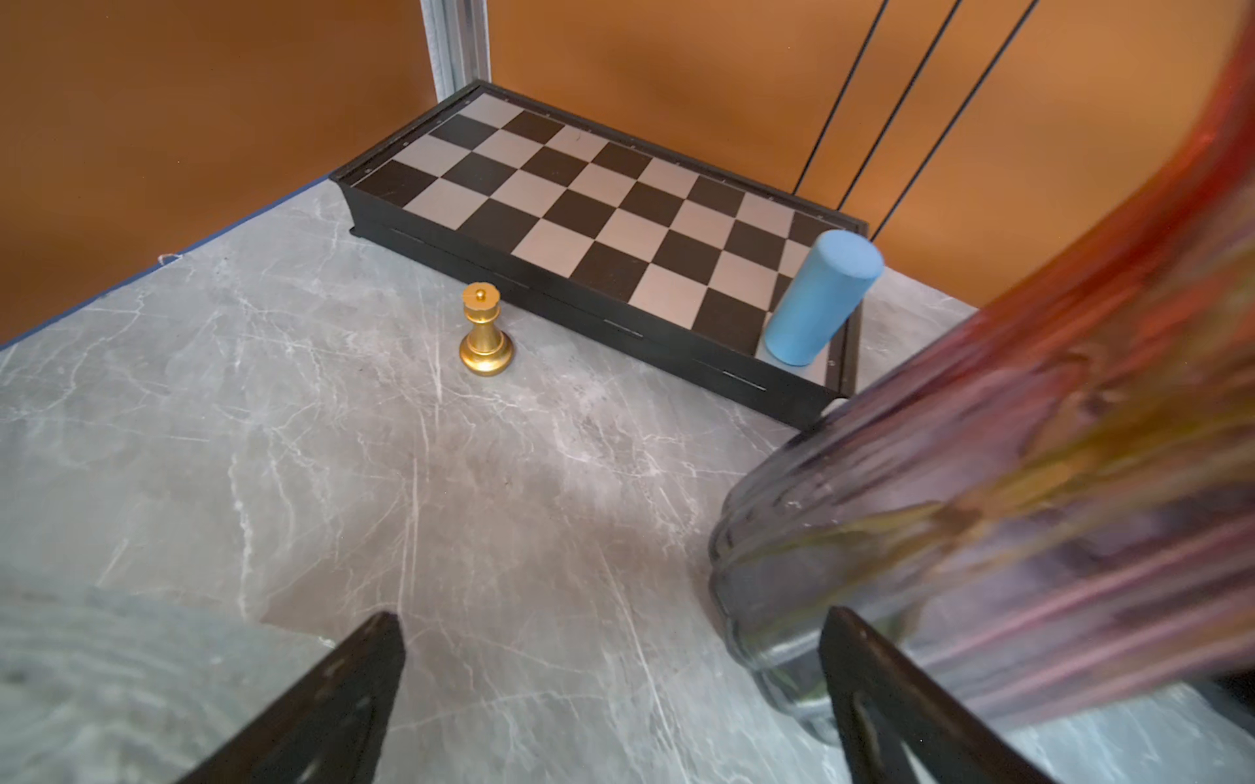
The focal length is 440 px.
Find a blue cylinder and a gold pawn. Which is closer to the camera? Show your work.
Blue cylinder: at (843, 265), depth ≈ 18.3 cm
Gold pawn: at (485, 349), depth ≈ 23.4 cm
Compare the depths: 18.3 < 23.4
Answer: blue cylinder
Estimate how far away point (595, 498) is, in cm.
21.3
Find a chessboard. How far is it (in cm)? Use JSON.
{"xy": [647, 249], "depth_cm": 26.1}
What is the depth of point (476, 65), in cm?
43.1
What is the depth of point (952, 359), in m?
0.103
